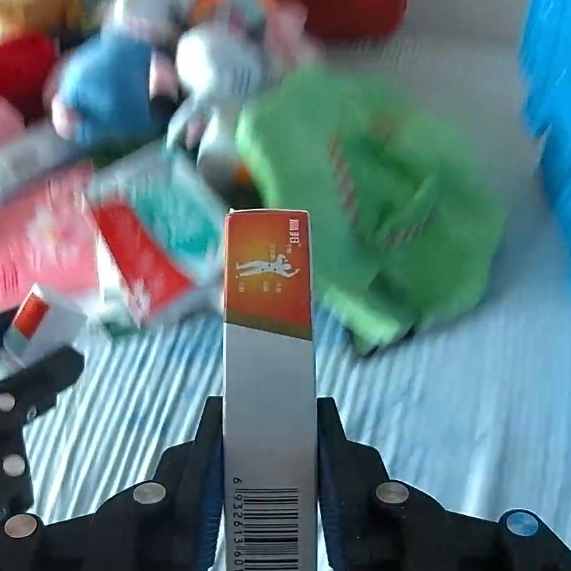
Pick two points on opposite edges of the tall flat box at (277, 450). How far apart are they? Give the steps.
Physical size ≈ 2.2 cm
Opposite edges: (223, 450), (316, 450)
Size in the image = 316 − 223 = 93 px
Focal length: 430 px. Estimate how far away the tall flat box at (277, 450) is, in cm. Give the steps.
Distance from the camera = focal length × physical size ÷ size in the image = 430 × 2.2 ÷ 93 = 10.2 cm
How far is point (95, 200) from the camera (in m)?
0.265
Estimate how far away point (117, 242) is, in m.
0.247
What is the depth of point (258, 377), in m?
0.102
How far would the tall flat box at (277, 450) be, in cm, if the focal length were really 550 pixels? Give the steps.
Distance from the camera = focal length × physical size ÷ size in the image = 550 × 2.2 ÷ 93 = 13.0 cm
